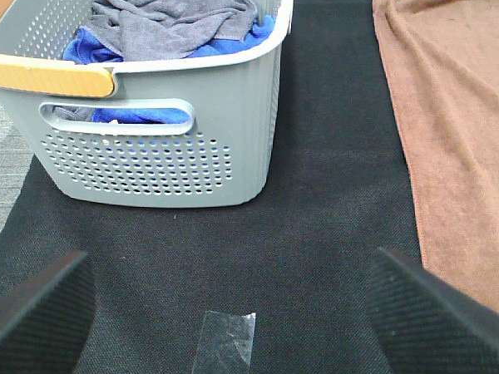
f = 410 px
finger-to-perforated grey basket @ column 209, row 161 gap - 237 millimeters
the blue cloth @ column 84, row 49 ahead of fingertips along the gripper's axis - 408 millimeters
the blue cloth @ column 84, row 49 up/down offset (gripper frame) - up: 35 millimeters
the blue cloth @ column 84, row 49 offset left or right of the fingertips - left: 167 millimeters
